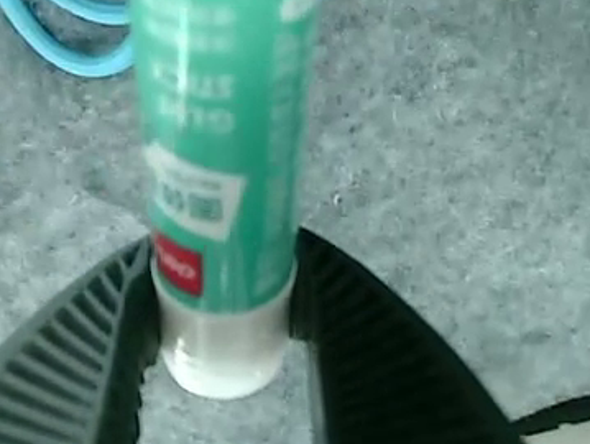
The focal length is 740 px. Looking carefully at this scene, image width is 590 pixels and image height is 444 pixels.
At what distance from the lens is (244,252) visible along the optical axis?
0.101 metres

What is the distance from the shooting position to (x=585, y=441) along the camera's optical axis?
247mm

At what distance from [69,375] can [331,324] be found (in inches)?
1.40

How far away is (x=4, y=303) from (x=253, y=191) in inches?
6.19

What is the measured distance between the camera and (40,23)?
182 millimetres

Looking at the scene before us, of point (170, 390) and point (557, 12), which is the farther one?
point (170, 390)

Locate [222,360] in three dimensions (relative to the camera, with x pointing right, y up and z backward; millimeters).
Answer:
(-12, -22, -119)

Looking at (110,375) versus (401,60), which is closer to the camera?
(110,375)

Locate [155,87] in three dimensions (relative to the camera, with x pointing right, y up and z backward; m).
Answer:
(-0.016, 0.015, -0.083)

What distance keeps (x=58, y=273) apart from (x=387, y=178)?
0.101 meters

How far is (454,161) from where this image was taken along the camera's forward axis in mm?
208

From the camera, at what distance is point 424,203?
0.213 metres

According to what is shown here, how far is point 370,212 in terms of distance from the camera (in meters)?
0.214

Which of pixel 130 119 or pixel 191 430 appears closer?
pixel 130 119

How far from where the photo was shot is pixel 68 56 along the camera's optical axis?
0.184 metres

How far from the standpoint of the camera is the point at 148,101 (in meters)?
0.085

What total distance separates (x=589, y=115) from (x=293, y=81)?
0.143 metres
